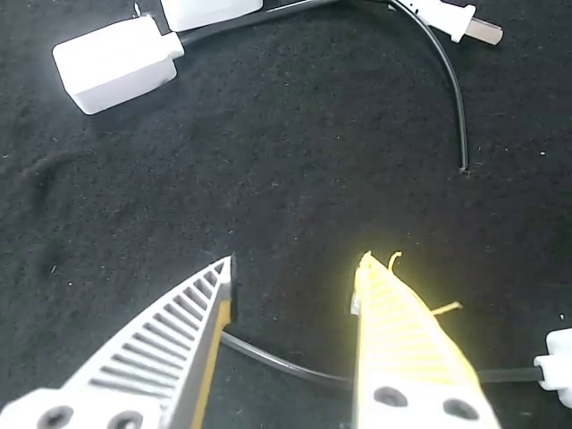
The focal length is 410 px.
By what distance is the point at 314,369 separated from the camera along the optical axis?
0.159m

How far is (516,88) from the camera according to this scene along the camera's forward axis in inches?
7.37

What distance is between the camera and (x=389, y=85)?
192mm

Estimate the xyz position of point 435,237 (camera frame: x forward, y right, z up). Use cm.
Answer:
(17.0, 6.7, -1.2)

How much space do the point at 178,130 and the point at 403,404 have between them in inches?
6.11

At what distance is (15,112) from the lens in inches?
7.98

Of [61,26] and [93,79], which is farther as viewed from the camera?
[61,26]

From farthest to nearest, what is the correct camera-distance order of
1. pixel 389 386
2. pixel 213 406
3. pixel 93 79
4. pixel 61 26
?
pixel 61 26 → pixel 93 79 → pixel 213 406 → pixel 389 386

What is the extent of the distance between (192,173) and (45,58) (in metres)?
0.104

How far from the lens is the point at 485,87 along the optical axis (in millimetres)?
188

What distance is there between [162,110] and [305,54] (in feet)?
0.245

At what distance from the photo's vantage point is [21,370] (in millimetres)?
168

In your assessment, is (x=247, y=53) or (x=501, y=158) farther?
(x=247, y=53)

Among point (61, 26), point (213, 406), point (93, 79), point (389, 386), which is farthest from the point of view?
point (61, 26)

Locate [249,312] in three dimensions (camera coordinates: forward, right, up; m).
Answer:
(0.167, -0.011, -0.043)

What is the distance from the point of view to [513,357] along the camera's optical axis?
6.13 inches

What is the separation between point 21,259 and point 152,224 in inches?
2.36

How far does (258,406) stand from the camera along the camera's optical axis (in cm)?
15.7

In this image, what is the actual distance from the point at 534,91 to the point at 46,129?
0.754 ft

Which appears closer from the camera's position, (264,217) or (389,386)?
(389,386)

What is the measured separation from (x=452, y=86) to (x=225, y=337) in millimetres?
147

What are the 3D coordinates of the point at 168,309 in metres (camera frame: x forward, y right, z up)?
(0.098, -0.026, -0.024)

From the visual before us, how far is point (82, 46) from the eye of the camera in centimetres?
18.3
